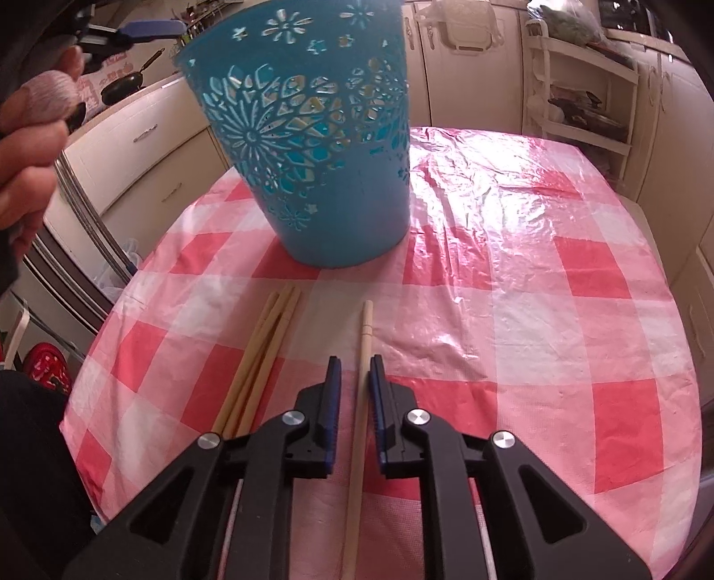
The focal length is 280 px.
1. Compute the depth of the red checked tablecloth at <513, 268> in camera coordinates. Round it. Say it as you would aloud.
fifteen centimetres
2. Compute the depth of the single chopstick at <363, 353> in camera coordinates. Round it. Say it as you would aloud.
fourteen centimetres
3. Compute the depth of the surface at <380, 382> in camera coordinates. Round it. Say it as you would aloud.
ten centimetres
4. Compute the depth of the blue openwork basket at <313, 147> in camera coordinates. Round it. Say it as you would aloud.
eleven centimetres
